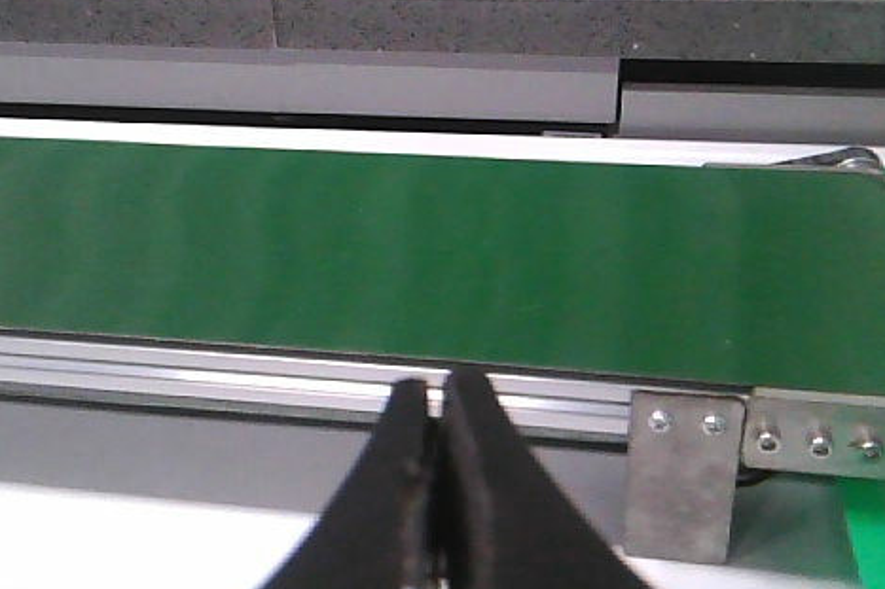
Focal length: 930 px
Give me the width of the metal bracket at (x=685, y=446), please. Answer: Approximately 3.3 cm.
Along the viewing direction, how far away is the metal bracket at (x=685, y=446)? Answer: Looks like 29.4 cm.
